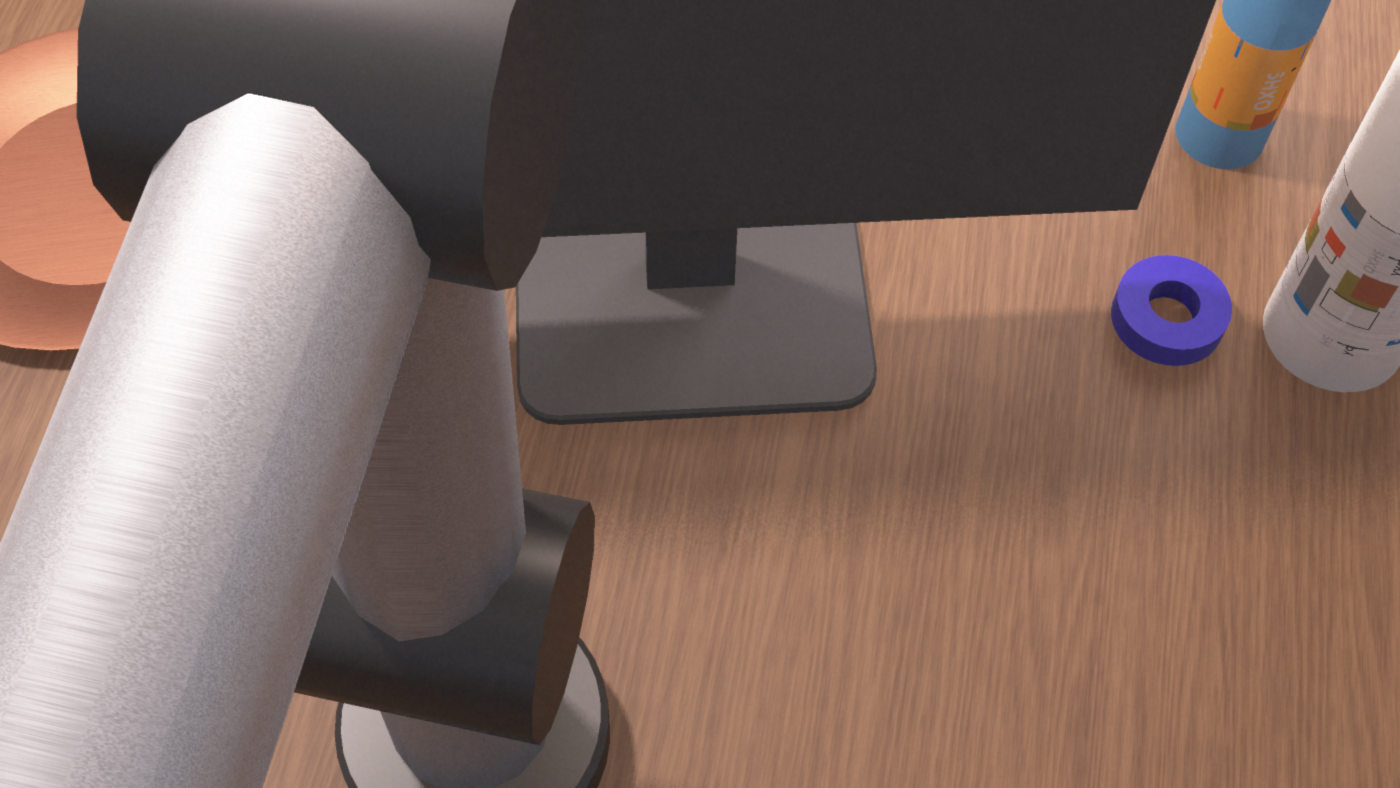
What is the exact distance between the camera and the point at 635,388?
3.400 ft

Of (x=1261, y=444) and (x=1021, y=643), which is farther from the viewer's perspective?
(x=1261, y=444)

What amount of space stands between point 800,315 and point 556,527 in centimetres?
36.7

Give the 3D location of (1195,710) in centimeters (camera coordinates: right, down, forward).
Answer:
(27.3, 17.5, 94.5)

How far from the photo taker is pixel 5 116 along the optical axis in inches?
45.00

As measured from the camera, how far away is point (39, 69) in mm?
1159

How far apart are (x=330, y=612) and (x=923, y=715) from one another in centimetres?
36.5

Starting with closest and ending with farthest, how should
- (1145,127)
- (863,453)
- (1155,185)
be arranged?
(1145,127), (863,453), (1155,185)

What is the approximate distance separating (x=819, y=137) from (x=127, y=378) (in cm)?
56.2

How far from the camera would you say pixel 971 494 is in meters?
1.01

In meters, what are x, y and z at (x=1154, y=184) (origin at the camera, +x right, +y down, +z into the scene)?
(0.301, -0.139, 1.135)

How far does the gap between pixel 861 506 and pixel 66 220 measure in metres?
0.54

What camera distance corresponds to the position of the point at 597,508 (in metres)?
1.00

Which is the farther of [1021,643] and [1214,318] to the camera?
[1214,318]

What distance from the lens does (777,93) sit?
909 mm

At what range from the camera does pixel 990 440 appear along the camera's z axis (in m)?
1.03

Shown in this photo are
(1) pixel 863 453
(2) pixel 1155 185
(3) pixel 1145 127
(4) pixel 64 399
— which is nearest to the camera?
(4) pixel 64 399

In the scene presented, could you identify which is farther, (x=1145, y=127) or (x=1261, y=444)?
(x=1261, y=444)

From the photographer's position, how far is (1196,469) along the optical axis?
102.3 centimetres

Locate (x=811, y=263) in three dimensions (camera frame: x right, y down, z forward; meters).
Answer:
(0.071, -0.083, 1.086)

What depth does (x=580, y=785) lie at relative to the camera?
88.4 cm

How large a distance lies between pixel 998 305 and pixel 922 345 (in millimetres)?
59

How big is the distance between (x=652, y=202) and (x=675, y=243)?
2.24 inches
